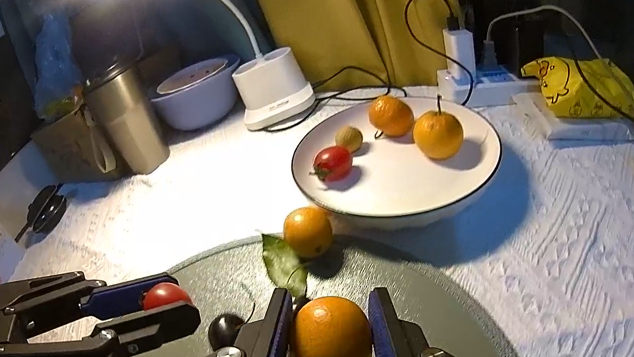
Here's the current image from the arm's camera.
Suppose someone stood far beyond both objects, looking straight back toward the camera. Which would be farther from them, the red tomato at pixel (332, 162) or the orange fruit at pixel (329, 342)? -> the orange fruit
Does the red tomato at pixel (332, 162) fail to be nearer the camera than the orange fruit at pixel (329, 342)? -> yes
Would a line sliding down from the top of the photo reach the red tomato at pixel (332, 162) before the orange fruit at pixel (329, 342)? -> yes
